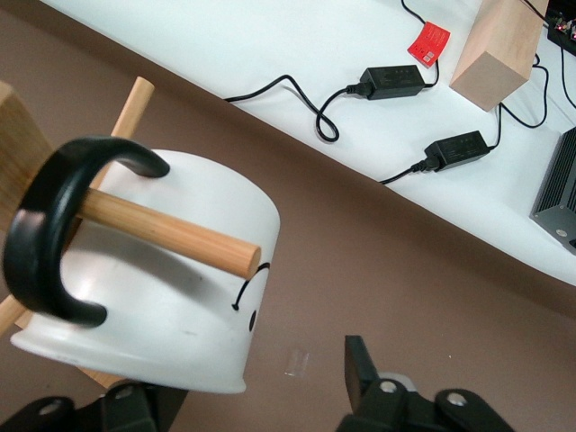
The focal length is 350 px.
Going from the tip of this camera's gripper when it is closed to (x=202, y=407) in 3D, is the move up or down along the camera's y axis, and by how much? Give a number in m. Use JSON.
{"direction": "down", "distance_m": 0.137}

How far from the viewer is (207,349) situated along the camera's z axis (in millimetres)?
126

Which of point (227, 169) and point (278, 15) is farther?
point (278, 15)

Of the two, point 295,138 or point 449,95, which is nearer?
point 295,138

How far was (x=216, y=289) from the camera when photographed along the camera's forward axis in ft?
0.43

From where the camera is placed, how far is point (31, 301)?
0.306 feet

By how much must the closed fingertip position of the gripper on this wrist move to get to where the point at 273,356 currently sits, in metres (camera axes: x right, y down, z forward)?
(-0.010, 0.098, 0.242)

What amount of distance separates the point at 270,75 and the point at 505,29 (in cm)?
43.3

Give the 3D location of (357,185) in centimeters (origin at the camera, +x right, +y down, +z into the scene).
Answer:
(9.9, -5.0, 51.8)

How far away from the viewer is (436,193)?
56.7 cm

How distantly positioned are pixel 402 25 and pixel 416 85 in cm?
17.3

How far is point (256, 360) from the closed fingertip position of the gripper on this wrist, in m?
0.26

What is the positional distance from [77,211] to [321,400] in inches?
15.19

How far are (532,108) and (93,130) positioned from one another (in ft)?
2.63

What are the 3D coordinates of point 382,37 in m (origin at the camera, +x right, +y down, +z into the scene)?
(0.171, -0.341, 0.648)

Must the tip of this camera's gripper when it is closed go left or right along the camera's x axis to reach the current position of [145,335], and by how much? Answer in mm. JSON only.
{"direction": "left", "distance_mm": 38}

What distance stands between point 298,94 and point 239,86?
93 millimetres

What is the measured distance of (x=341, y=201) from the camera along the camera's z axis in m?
0.50

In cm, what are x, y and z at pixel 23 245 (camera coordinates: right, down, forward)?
(-6.9, 0.7, 8.9)

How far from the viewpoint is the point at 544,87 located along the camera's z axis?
0.75 m

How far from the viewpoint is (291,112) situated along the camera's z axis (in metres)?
0.54

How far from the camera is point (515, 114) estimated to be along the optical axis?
27.07 inches

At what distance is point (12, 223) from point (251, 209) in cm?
8.1

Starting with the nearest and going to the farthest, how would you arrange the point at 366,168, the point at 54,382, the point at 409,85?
1. the point at 54,382
2. the point at 366,168
3. the point at 409,85

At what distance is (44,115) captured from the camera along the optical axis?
16.70 inches

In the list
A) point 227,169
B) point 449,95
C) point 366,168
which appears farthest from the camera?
point 449,95

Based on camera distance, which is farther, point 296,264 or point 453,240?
point 453,240
